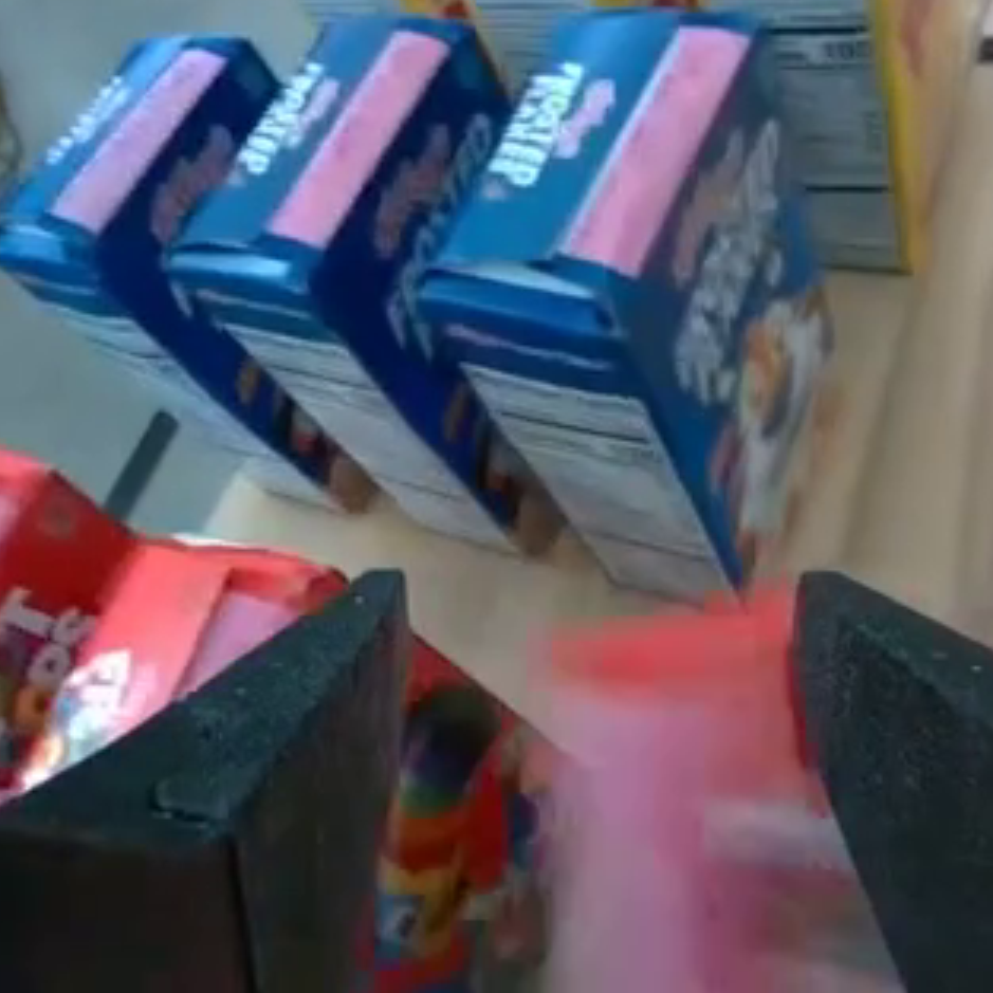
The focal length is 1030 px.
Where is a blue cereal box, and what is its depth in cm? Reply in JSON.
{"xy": [623, 299], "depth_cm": 15.8}
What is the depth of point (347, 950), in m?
0.082
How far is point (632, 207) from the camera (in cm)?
16.3
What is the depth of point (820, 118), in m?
0.245
